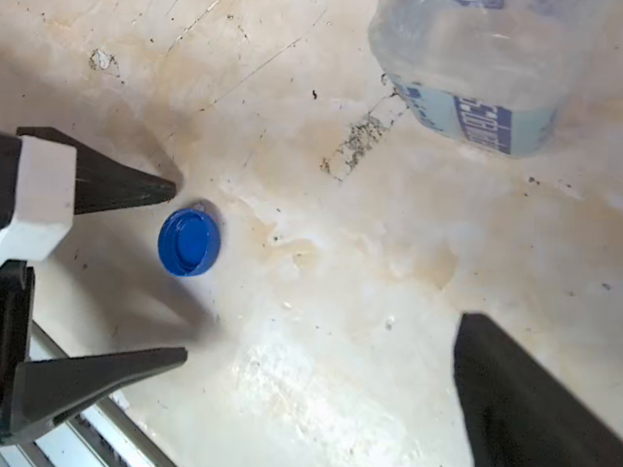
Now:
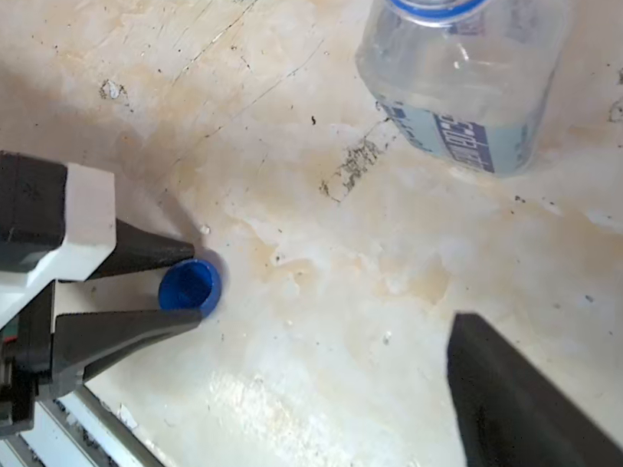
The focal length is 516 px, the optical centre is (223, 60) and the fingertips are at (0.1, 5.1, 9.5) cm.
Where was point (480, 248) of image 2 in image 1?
[490, 232]
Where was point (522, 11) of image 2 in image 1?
out of view
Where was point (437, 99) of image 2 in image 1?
[461, 81]
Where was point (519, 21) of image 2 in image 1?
out of view
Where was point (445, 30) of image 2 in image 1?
[472, 2]
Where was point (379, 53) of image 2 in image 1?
[397, 28]
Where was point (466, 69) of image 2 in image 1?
[493, 47]
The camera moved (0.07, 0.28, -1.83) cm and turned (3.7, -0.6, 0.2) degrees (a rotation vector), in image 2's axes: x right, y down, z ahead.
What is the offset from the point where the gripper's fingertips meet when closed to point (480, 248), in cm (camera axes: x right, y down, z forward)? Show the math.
Match in image 1: (490, 232)
Lens distortion: small
Corrected for the turn = (490, 232) rotated by (-3.7, 0.6, -0.2) degrees = (504, 270)
Disparity in x = 504 - 480 = 24 px
Pixels from centre = 504 - 223 = 281 px
Depth = (focal length · move right - pixels from centre · move ahead) / disparity = (516 · 0.07 - 281 · (-1.83)) / 24 = (36.12 - (-514.23)) / 24 = 550.35 / 24 = 22.9 cm
Right of the camera ≈ 11.4 cm
Down from the camera ≈ 7.8 cm
From the fingertips = (right, down, depth) - fingertips = (11.4, 7.8, 22.9) - (0.1, 5.1, 9.5) = (11.3, 2.7, 13.4) cm
Would closing now pinch that exact spot? no
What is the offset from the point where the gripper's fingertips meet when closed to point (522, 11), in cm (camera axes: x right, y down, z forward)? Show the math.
Match in image 1: out of view, so can't triangulate
Estimated depth ≈ 14.6 cm
Right of the camera = (x - centre x) · depth / focal length = (522 - 223) · 14.6 / 516 = 8.5 cm
Down from the camera = (y - centre y) · depth / focal length = (11 - 60) · 14.6 / 516 = -1.4 cm
From the fingertips = (right, down, depth) - fingertips = (8.5, -1.4, 14.6) - (0.1, 5.1, 9.5) = (8.4, -6.5, 5.1) cm
Would closing now pinch that exact spot? no
